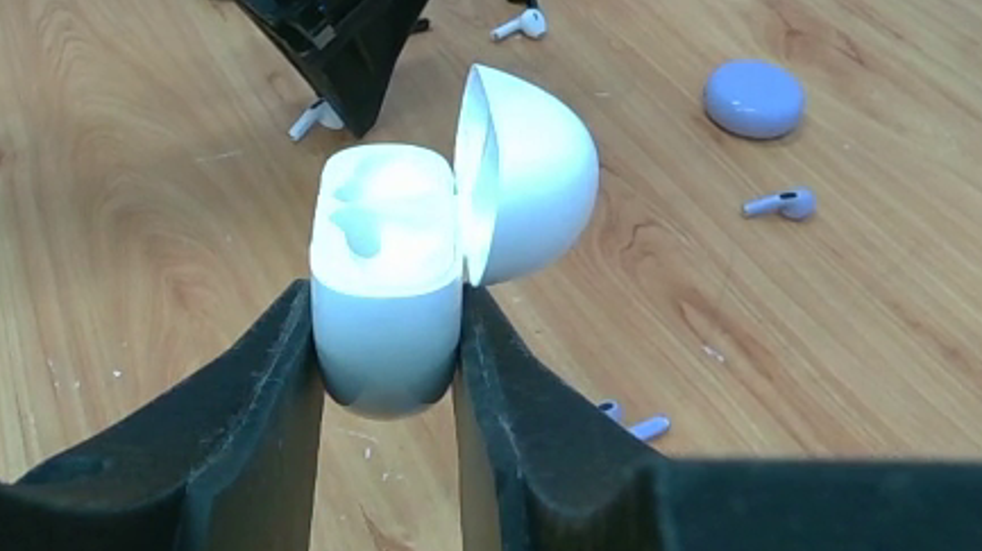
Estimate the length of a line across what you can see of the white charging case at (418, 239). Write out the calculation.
Physical size ≈ 4.7 cm
Endpoints: (318, 354), (547, 93)
Size in the image = √((547 - 318)² + (354 - 93)²) = 347 px
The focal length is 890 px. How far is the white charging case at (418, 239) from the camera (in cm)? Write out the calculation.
Depth = focal length × physical size / size in the image = 890 × 4.7 / 347 = 12.1 cm
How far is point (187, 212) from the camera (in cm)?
39.2
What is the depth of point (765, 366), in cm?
34.7
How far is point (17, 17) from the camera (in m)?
0.492
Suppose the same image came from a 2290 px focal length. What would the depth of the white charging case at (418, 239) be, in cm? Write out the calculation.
Depth = focal length × physical size / size in the image = 2290 × 4.7 / 347 = 31.0 cm
